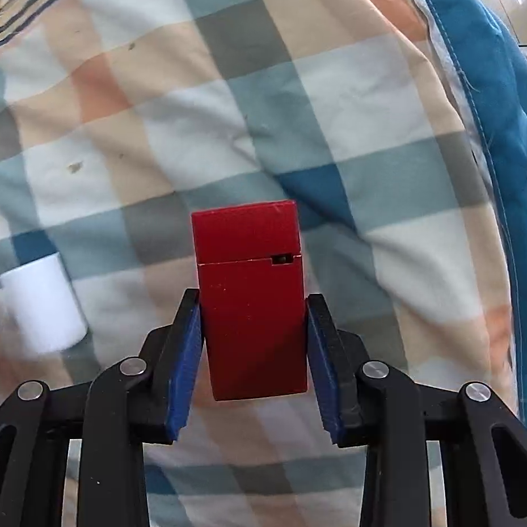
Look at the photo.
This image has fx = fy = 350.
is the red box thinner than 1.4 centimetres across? No.
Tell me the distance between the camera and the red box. 10.6 centimetres.
